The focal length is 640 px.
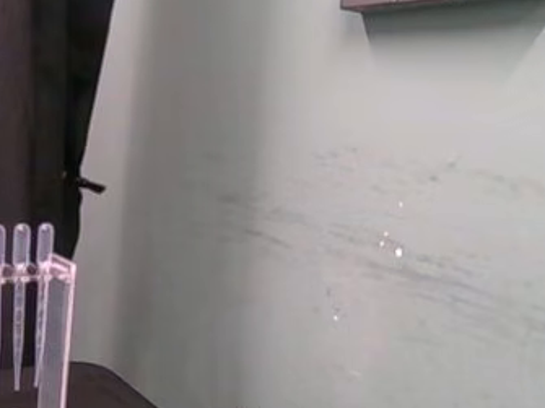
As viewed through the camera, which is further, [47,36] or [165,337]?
[165,337]

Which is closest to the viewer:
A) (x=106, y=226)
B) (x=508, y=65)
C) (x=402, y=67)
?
(x=508, y=65)

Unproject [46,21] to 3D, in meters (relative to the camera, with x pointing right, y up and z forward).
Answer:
(-0.313, 0.254, 0.867)

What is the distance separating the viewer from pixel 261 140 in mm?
1011

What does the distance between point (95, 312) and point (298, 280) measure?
2.298 feet

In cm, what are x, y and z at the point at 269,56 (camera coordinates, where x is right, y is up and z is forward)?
(-0.7, 22.6, 99.8)

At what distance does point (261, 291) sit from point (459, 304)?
34.5 cm

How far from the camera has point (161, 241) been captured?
1.23 metres

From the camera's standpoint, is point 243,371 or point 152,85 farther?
point 152,85

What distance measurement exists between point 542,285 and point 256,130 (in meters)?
0.49

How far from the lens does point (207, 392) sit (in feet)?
3.68

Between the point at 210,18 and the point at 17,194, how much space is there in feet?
1.53

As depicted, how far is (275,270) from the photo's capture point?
98.8cm

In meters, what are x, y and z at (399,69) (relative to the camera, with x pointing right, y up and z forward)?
(0.153, 0.165, 0.819)

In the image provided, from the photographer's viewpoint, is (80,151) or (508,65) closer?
(508,65)

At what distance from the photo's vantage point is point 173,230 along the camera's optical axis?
3.935 feet

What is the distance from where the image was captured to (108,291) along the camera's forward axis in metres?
1.41

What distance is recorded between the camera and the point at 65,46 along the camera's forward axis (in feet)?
2.98

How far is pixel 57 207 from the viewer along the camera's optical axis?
922mm

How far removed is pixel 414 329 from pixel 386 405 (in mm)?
113

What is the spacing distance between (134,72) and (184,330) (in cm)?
53.9

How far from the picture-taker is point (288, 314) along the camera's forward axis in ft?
3.17

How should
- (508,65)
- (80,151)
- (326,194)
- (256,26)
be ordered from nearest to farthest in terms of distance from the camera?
(508,65), (326,194), (256,26), (80,151)
